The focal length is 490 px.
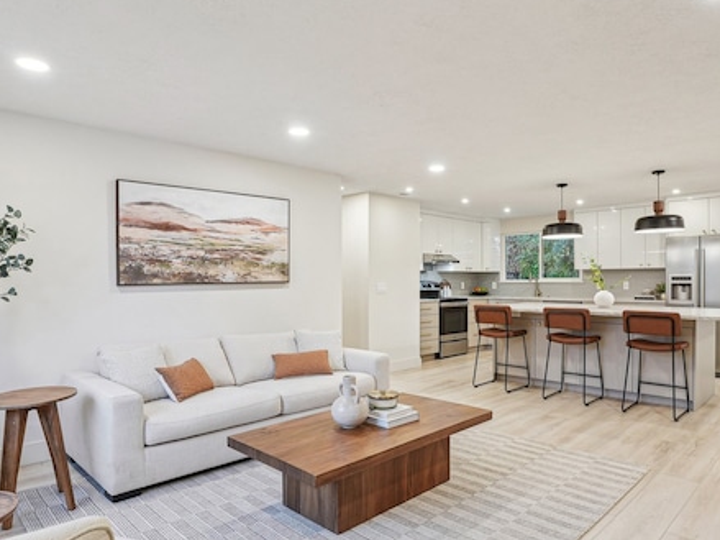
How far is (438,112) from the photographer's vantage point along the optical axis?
3403mm

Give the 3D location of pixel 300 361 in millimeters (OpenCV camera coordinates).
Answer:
(-503, 792, 4148)

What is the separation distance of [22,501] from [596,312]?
5048 millimetres

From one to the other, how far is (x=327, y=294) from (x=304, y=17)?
3.32m

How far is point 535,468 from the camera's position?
10.7ft

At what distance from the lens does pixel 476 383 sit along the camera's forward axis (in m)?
5.85

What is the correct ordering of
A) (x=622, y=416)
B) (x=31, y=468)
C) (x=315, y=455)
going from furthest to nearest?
(x=622, y=416) > (x=31, y=468) > (x=315, y=455)

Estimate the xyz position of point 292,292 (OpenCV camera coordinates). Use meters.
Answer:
(-0.68, 0.24, 4.92)

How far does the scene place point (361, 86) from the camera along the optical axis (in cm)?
297

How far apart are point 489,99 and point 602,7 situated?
1075 mm

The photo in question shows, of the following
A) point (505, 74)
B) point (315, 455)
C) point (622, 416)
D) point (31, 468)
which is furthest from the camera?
point (622, 416)

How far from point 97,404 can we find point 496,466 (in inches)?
102

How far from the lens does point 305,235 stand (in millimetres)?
5052

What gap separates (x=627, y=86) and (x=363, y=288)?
4139 mm

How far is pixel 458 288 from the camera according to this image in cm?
914

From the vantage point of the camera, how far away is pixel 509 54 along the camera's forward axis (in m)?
2.54

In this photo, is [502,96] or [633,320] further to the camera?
[633,320]

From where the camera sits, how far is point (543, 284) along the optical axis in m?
8.72

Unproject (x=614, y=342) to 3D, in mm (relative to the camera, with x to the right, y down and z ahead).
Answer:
(2746, 783, 5171)

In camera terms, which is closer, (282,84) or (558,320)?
(282,84)

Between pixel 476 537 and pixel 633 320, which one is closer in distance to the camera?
pixel 476 537

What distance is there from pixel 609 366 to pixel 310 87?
14.1ft

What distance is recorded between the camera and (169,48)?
252 centimetres
